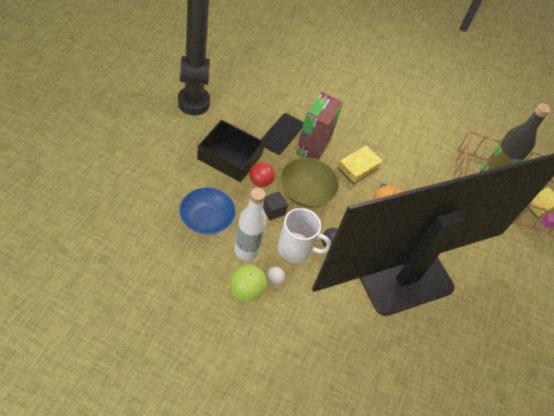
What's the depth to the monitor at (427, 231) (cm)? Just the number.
120
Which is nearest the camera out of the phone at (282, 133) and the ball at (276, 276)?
ball
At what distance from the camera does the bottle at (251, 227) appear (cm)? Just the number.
123
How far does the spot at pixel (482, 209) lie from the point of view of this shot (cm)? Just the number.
122
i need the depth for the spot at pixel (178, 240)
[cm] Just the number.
135
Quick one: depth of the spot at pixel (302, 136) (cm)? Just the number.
150
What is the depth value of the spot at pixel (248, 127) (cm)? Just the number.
159
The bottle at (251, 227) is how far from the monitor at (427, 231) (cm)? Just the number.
38
